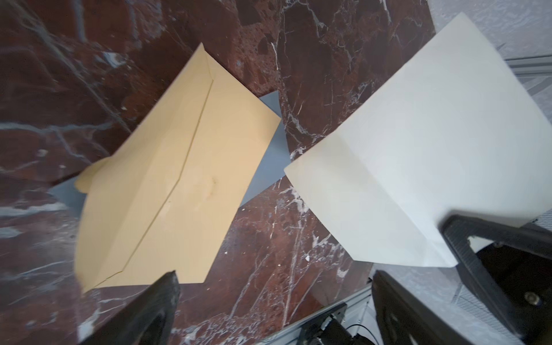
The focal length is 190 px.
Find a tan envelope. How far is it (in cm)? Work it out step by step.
Position in the image: (165, 191)
Edges: (120, 147), (222, 241)
Size in pixels = √((222 − 120)² + (241 − 147)²) = 139 px
True size ≈ 14.5 cm
Distance from the camera = focal length × true size ÷ size in pixels = 190 × 14.5 ÷ 139 = 19.8 cm
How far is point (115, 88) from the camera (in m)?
0.150
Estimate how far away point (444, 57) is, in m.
0.113
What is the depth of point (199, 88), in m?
0.181
